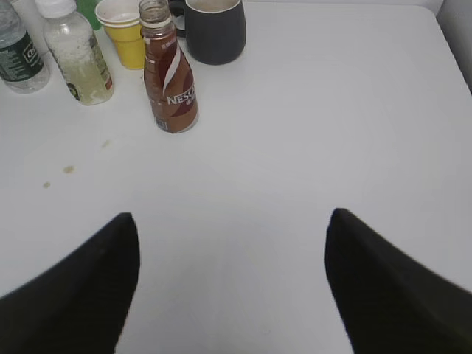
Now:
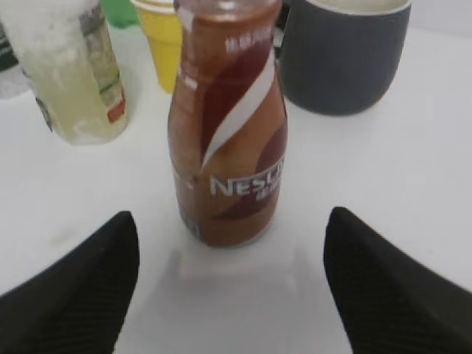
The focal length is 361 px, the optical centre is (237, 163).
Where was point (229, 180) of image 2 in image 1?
[174, 96]
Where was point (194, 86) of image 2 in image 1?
[153, 62]
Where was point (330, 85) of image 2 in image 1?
[214, 49]
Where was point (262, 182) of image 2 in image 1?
[187, 96]
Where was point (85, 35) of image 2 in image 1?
[92, 47]
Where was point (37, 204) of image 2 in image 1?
[86, 133]
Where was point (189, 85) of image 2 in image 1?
[151, 62]
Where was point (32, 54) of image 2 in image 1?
[69, 61]
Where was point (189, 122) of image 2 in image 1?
[154, 76]
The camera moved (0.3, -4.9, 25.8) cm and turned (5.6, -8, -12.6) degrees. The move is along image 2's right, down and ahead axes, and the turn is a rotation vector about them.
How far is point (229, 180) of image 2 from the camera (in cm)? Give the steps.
Match in image 1: (174, 96)
Lens distortion: small
With the camera's turn undone = (174, 96) rotated by (-5.6, 8, 12.6) degrees = (237, 126)
Parallax in y = 126 − 180 = -54 px
Pixels from centre = 126 − 163 = -37 px
Depth = (focal length × move down − pixels from centre × move ahead) / parallax = (361 × (-4.9) − (-37) × 25.8) / (-54) = (-1768.9 − (-954.6)) / (-54) = -814.3 / (-54) = 15.1 cm
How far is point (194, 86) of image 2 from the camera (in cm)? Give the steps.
Match in image 1: (153, 62)
Lens distortion: small
With the camera's turn undone = (153, 62) rotated by (-5.6, 8, 12.6) degrees = (225, 91)
Parallax in x = 225 − 194 = 31 px
Pixels from centre = 225 − 237 = -12 px
Depth = (focal length × move right − pixels from centre × move ahead) / parallax = (361 × 0.3 − (-12) × 25.8) / 31 = (108.3 − (-309.6)) / 31 = 417.9 / 31 = 13.5 cm
